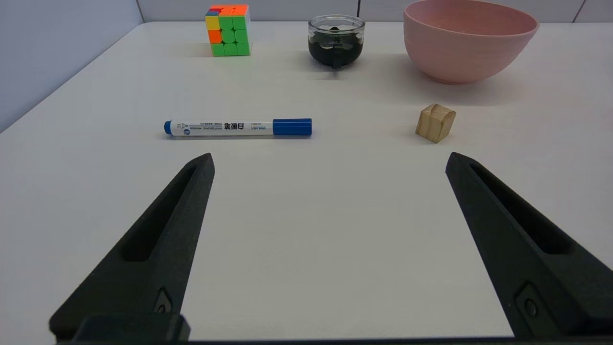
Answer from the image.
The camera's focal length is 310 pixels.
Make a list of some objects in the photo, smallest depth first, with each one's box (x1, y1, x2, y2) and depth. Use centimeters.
1. small wooden block: [416, 104, 456, 143]; 28.9 cm
2. blue and white marker: [164, 118, 312, 137]; 30.1 cm
3. pink bowl: [404, 0, 539, 84]; 32.8 cm
4. glass jar: [308, 14, 365, 69]; 39.2 cm
5. Rubik's cube: [205, 4, 251, 56]; 43.0 cm

